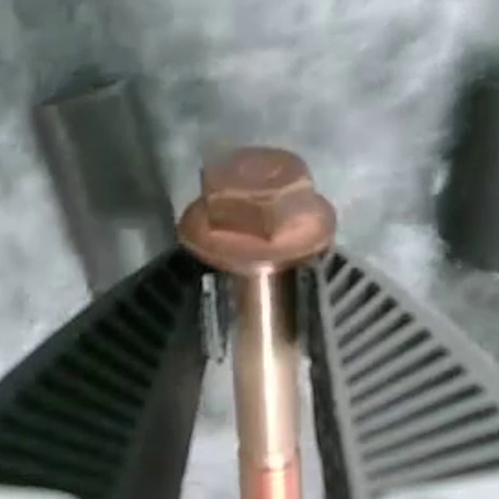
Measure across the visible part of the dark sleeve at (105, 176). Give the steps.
True span ≈ 1.9 cm
Edges: (56, 194), (160, 158)
Span in pixels = √((160 − 56)² + (194 − 158)²) = 110 px
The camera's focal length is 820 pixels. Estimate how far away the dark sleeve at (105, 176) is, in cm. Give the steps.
Depth = focal length × true span / span in pixels = 820 × 1.9 / 110 = 14.2 cm
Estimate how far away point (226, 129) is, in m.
0.150
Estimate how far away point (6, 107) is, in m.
0.142
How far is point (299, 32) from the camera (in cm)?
15.0
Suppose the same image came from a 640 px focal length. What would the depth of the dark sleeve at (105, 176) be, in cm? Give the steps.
Depth = focal length × true span / span in pixels = 640 × 1.9 / 110 = 11.1 cm
